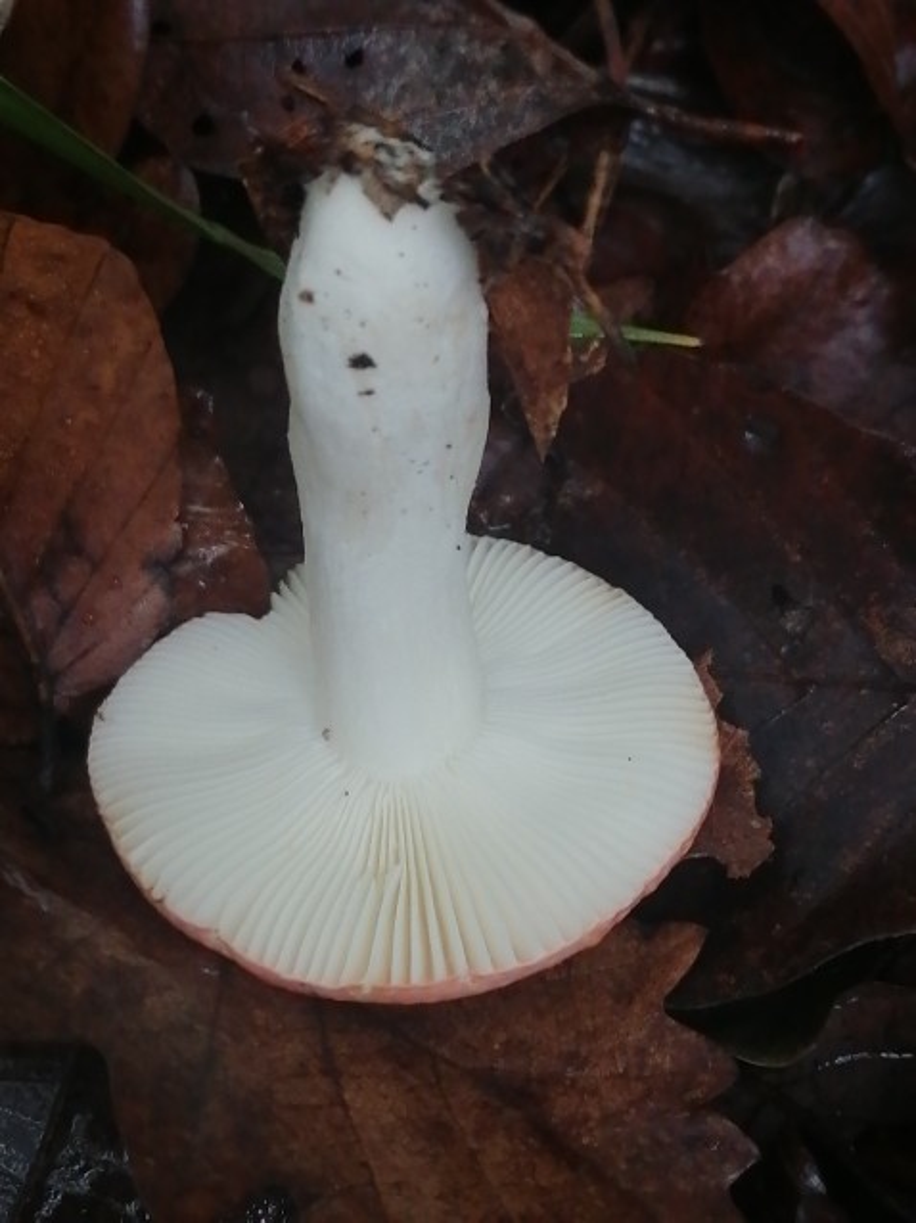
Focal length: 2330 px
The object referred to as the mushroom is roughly seven centimetres long.
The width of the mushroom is five centimetres.
